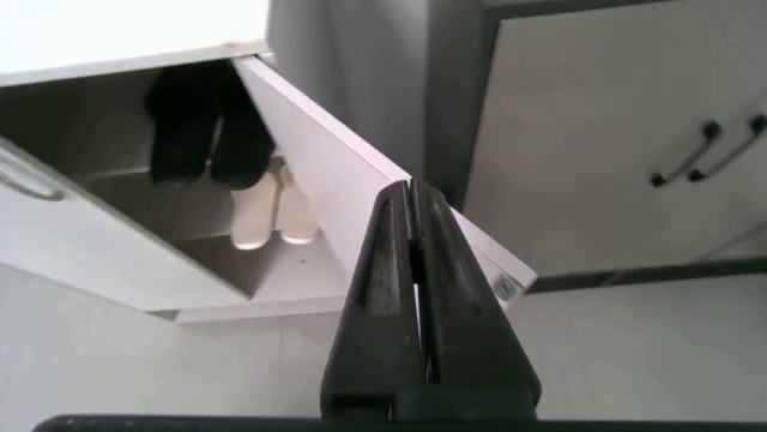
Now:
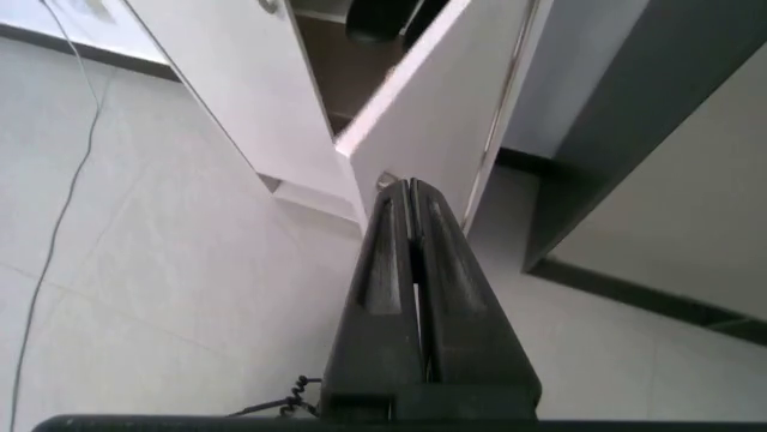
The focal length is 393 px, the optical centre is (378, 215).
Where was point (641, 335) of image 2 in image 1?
[557, 315]
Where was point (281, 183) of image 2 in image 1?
[177, 311]
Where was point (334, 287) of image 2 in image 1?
[268, 391]
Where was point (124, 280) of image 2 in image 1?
out of view
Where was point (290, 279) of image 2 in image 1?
[220, 402]
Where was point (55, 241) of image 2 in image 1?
out of view
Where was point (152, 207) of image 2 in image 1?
[39, 388]
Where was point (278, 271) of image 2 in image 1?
[204, 400]
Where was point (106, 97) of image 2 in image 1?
out of view
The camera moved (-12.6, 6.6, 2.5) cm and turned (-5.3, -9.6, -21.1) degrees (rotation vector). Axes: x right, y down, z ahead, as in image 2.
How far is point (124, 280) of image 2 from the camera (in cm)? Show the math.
Same point in image 1: out of view, so can't triangulate
Estimated depth ~ 118.4 cm
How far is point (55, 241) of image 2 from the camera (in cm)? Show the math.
Same point in image 1: out of view, so can't triangulate
Estimated depth ~ 125.4 cm
